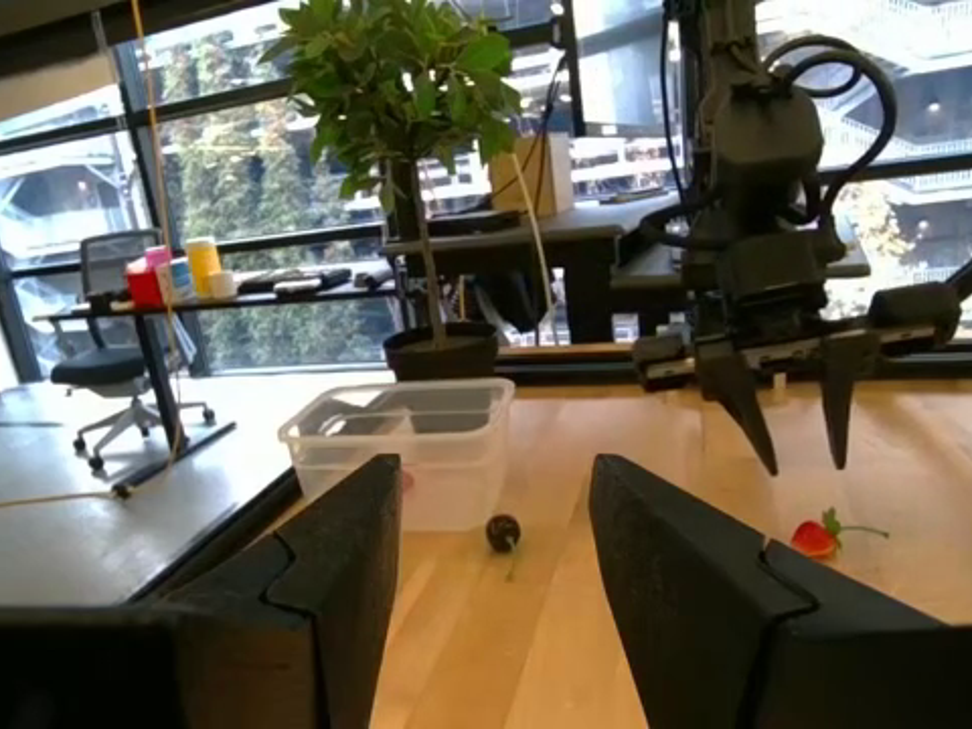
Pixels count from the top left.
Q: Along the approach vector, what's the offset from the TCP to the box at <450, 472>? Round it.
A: 32 cm.
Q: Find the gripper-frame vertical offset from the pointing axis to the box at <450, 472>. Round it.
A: 17 cm down.
